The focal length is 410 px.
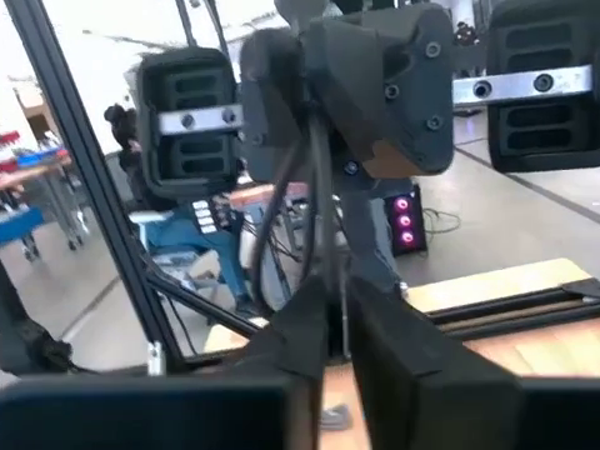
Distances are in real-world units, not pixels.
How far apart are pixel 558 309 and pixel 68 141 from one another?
0.796 m

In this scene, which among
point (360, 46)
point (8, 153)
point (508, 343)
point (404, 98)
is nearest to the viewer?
point (360, 46)

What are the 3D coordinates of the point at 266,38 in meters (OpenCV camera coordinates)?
(-0.007, -0.041, 0.088)

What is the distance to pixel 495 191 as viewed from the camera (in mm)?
3444

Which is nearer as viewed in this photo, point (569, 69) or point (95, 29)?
point (569, 69)

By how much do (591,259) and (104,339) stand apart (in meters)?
2.997

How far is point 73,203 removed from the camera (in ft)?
15.456

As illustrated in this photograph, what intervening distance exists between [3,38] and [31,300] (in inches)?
105.93

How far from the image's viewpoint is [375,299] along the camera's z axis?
0.291 feet

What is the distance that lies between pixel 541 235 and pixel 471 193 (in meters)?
0.995

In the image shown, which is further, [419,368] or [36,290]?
[36,290]

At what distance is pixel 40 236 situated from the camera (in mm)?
4917

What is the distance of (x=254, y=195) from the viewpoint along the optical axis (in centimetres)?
190.4

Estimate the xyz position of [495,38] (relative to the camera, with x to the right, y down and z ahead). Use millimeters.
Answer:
(74, -71, 152)

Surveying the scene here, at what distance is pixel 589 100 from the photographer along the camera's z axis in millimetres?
143

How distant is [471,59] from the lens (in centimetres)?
15.5

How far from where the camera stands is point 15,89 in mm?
4242
